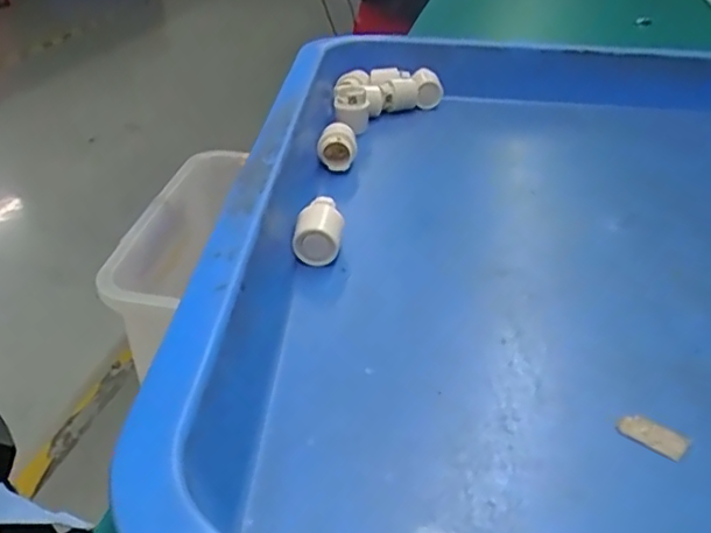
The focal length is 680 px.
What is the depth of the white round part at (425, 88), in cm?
45.6
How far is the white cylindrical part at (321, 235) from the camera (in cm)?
29.8
